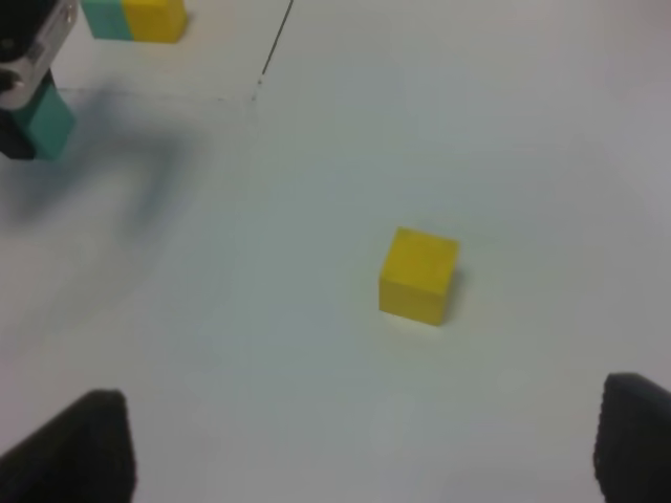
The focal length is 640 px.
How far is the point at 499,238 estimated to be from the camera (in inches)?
16.94

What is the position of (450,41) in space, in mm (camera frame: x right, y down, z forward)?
(100, -188, 572)

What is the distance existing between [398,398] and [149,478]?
0.458 ft

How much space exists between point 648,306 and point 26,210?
421 mm

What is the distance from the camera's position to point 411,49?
56.5 centimetres

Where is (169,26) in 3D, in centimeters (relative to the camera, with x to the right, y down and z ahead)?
(-14.7, -19.8, 56.3)

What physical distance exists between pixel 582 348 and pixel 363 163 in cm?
20.2

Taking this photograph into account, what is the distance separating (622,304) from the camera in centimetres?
39.5

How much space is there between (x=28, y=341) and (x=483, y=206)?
1.009 feet

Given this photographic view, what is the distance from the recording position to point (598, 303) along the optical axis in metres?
0.40

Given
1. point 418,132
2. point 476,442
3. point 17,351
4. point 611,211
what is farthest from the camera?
point 418,132

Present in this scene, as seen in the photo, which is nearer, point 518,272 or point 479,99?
point 518,272

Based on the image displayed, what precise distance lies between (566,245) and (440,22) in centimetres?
27.0

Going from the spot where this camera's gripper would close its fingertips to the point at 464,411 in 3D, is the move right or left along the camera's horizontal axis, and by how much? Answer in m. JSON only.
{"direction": "right", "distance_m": 0.068}

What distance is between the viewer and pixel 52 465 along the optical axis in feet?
0.30

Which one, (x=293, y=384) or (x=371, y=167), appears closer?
(x=293, y=384)

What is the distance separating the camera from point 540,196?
17.82 inches

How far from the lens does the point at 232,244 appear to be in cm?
43.4

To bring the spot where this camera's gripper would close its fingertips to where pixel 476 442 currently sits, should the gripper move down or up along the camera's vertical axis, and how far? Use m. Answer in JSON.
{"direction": "down", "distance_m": 0.072}

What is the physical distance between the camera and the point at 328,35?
582 mm

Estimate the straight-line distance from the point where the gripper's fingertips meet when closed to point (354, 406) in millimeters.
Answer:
245

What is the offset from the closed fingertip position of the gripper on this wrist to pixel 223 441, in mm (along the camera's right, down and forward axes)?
(-64, 73, 228)

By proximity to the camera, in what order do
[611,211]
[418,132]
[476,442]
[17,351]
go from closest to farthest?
[476,442]
[17,351]
[611,211]
[418,132]

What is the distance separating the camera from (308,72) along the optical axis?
1.801 ft

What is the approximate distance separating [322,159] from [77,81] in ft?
0.77

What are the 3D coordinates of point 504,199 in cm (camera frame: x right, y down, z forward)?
(11.8, -3.7, 45.2)

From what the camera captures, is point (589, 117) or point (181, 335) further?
point (589, 117)
